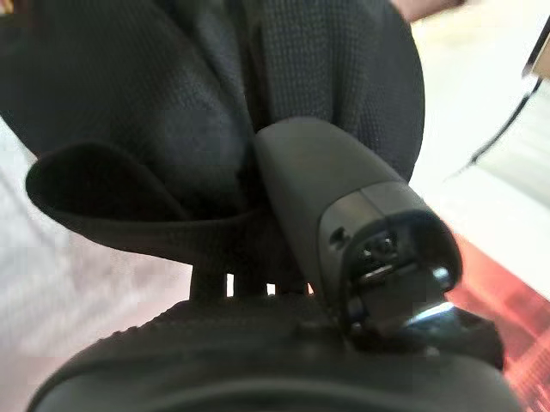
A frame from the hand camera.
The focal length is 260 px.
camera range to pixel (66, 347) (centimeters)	92.4
